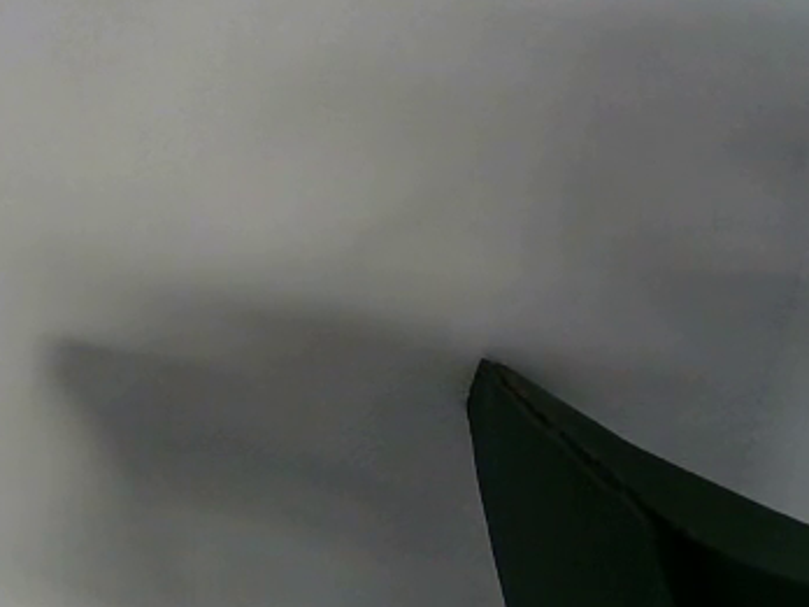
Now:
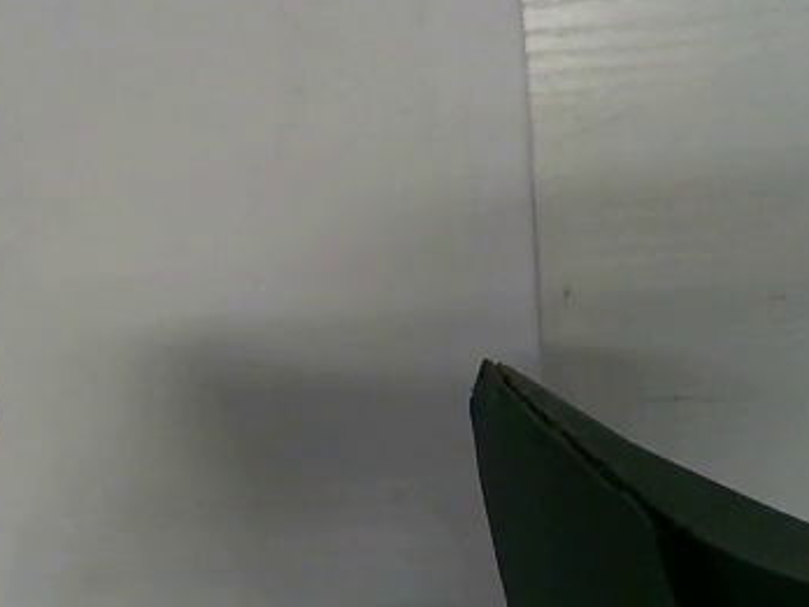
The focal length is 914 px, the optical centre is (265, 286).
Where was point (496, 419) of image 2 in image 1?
on the gripper
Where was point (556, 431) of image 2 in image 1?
on the gripper
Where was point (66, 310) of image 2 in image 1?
out of view
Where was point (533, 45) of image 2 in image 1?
out of view
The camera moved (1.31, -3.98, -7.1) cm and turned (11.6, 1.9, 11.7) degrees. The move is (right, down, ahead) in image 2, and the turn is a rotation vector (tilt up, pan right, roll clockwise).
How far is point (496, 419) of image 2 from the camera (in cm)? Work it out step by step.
Same point in image 1: it moves with the camera, so can't triangulate
Estimated depth ~ 13.9 cm
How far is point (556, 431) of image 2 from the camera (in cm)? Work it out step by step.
Same point in image 1: it moves with the camera, so can't triangulate
Estimated depth ~ 11.2 cm
